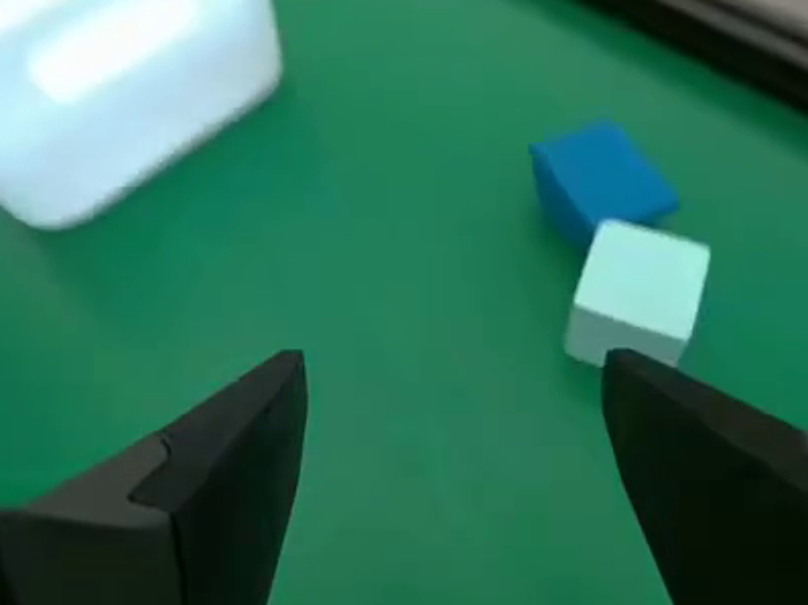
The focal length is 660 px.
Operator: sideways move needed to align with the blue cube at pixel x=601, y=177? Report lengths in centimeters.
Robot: right: 5.3cm
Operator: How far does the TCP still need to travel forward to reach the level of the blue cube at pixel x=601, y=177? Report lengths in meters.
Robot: 0.097m
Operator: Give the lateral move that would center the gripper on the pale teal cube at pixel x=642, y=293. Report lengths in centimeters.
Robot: right: 5.2cm
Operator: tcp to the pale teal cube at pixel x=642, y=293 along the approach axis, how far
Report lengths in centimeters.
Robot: 5.4cm
